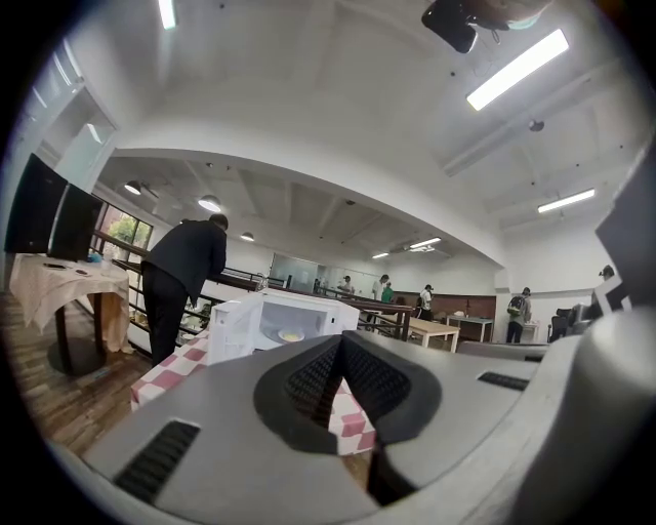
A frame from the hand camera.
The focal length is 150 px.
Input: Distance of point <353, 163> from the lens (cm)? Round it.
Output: 154 centimeters
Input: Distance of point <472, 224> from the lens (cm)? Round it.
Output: 214 centimeters
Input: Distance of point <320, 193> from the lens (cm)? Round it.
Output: 345 centimeters
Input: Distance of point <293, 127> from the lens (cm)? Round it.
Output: 138 centimeters
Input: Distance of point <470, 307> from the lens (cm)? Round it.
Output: 329 centimeters
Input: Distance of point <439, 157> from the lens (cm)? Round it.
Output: 194 centimeters
